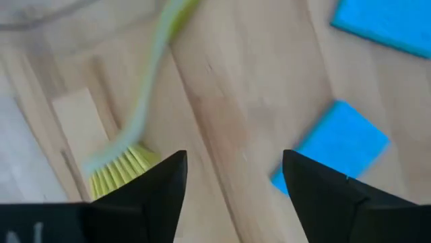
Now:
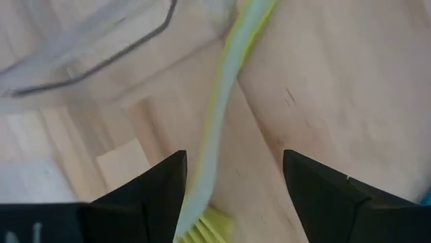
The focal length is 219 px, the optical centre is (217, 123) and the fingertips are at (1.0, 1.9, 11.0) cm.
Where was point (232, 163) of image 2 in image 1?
[160, 113]
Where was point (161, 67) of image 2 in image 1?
[108, 30]
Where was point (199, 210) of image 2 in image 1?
[128, 141]
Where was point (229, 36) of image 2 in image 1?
[162, 11]
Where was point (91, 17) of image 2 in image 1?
out of view
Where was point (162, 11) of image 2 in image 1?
out of view
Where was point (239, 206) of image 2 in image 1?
[163, 145]
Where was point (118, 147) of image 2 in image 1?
[71, 94]
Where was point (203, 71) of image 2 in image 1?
[143, 39]
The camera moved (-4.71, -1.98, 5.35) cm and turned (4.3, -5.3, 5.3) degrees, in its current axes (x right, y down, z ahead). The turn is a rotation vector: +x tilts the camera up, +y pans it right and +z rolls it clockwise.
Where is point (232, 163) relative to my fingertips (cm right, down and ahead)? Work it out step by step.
In image 1: (160, 113)
Lens distortion: small
Corrected for the turn = (160, 113) rotated by (-4.3, 5.3, -5.3) degrees = (181, 134)
Parallax in x = 181 - 232 = -51 px
Pixels from centre = 181 - 217 = -36 px
Depth = (focal length * move right - pixels from centre * move ahead) / parallax = (219 * (-4.71) - (-36) * 5.35) / (-51) = (-1031.49 - (-192.6)) / (-51) = -838.89 / (-51) = 16.4 cm
Right of the camera = (x - centre x) * depth / focal length = (232 - 217) * 16.4 / 219 = 1.1 cm
Down from the camera = (y - centre y) * depth / focal length = (163 - 123) * 16.4 / 219 = 3.0 cm
Offset = (right, down, depth) - fingertips = (1.1, 3.0, 16.4) - (1.0, 1.9, 11.0) = (0.1, 1.1, 5.4) cm
If I closed now, would that point be between the fingertips? no
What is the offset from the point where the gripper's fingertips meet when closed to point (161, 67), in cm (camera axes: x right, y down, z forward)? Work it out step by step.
In image 1: (108, 30)
Lens distortion: small
Corrected for the turn = (108, 30) rotated by (-4.3, 5.3, -5.3) degrees = (128, 61)
Parallax in x = 128 - 161 = -33 px
Pixels from centre = 128 - 217 = -89 px
Depth = (focal length * move right - pixels from centre * move ahead) / parallax = (219 * (-4.71) - (-89) * 5.35) / (-33) = (-1031.49 - (-476.15)) / (-33) = -555.34 / (-33) = 16.8 cm
Right of the camera = (x - centre x) * depth / focal length = (161 - 217) * 16.8 / 219 = -4.3 cm
Down from the camera = (y - centre y) * depth / focal length = (67 - 123) * 16.8 / 219 = -4.3 cm
Offset = (right, down, depth) - fingertips = (-4.3, -4.3, 16.8) - (1.0, 1.9, 11.0) = (-5.3, -6.2, 5.8) cm
If I closed now, would that point be between the fingertips? no
